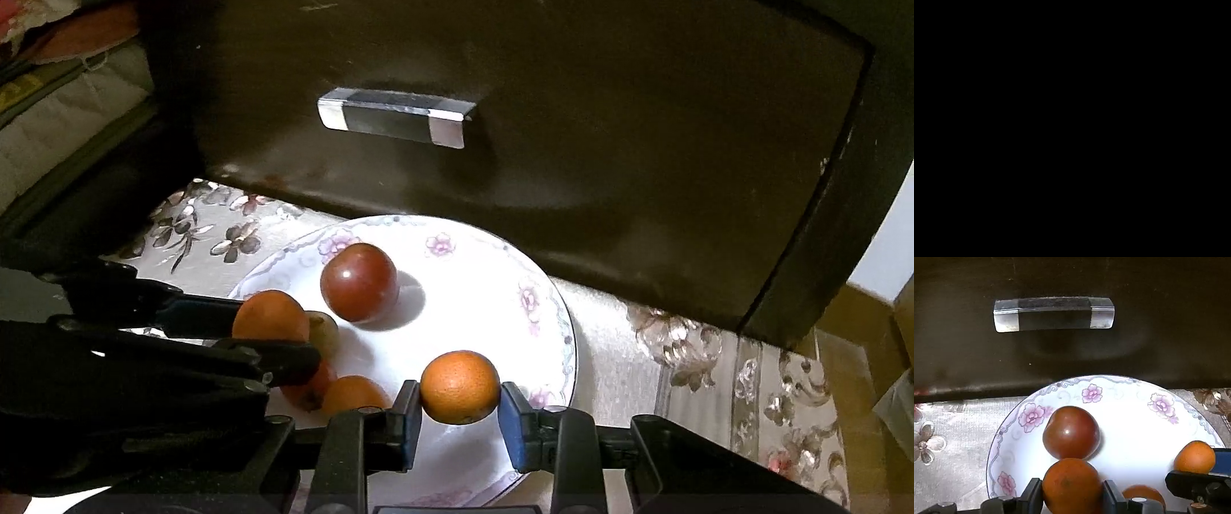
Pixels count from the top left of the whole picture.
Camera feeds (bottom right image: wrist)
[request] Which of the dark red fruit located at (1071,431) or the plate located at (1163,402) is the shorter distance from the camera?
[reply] dark red fruit
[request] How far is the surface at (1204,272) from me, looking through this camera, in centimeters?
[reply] 20.2
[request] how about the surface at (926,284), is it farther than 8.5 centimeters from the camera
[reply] Yes
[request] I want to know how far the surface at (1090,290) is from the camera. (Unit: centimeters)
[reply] 20.6
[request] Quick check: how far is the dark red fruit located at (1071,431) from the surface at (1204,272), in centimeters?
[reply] 17.4
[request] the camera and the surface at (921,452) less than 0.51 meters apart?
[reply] Yes
